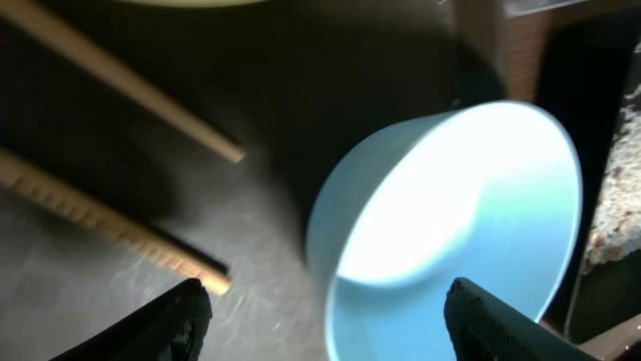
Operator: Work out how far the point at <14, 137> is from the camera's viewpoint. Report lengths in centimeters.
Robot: around 8.9 centimeters
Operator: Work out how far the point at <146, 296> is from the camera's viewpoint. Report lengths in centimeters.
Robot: around 11.6 centimeters
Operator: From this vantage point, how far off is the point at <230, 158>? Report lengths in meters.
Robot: around 0.116 meters
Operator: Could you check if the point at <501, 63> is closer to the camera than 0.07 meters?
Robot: no
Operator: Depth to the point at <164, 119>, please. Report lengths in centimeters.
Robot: around 10.4 centimeters
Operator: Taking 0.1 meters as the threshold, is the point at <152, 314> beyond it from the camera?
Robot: no
